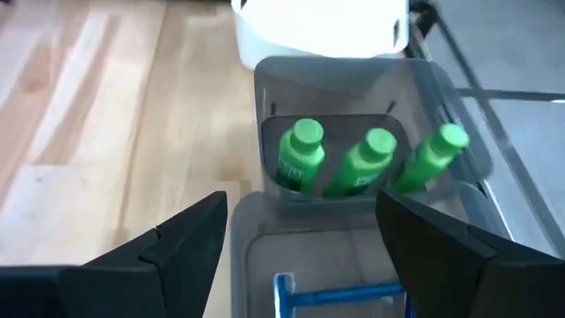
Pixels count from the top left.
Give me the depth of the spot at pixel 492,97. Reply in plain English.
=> That's 167 cm.
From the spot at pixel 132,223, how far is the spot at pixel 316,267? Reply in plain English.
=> I'd say 17 cm.
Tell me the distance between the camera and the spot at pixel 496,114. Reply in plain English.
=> Close to 161 cm.
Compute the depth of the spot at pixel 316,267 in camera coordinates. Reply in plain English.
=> I'd estimate 26 cm.
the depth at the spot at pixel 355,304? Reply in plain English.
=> Its depth is about 25 cm.
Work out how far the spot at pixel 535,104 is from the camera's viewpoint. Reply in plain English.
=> Depth: 169 cm.
